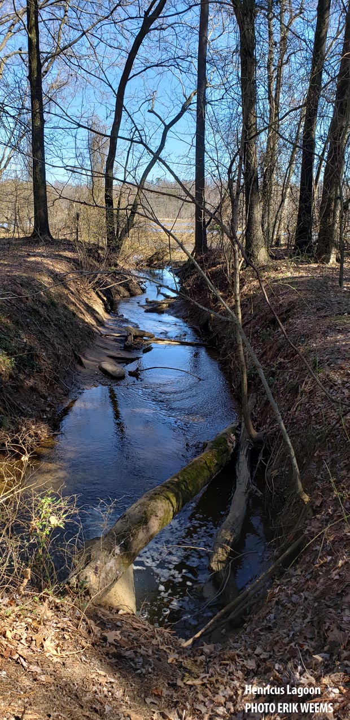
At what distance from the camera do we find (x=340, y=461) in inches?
171

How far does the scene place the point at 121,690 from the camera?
267 centimetres

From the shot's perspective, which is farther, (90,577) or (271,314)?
(271,314)

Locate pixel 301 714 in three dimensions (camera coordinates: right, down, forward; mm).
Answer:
(720, 2015, 2342)

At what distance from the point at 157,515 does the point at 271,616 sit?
1.61m

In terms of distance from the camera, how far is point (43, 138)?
14828mm

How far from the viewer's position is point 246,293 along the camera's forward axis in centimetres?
1175

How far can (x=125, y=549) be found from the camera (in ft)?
13.0

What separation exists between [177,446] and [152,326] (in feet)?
26.7

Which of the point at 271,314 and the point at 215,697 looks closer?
the point at 215,697

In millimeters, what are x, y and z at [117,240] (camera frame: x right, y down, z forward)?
(-2286, -4775, 16438)

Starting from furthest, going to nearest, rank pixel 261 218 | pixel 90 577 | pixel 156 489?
pixel 261 218 > pixel 156 489 > pixel 90 577

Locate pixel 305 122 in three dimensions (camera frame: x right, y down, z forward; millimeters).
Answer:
(3968, -7215, 12508)

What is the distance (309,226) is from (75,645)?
12669mm

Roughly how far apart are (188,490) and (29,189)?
47.4ft

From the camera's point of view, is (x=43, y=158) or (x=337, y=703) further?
(x=43, y=158)

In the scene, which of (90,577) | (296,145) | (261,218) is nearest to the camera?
(90,577)

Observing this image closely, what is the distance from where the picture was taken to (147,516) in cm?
439

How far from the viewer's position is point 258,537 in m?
4.74

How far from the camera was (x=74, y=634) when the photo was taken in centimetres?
296

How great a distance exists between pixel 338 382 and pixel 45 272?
854cm

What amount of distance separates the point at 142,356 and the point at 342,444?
24.8 feet

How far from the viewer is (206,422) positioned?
304 inches
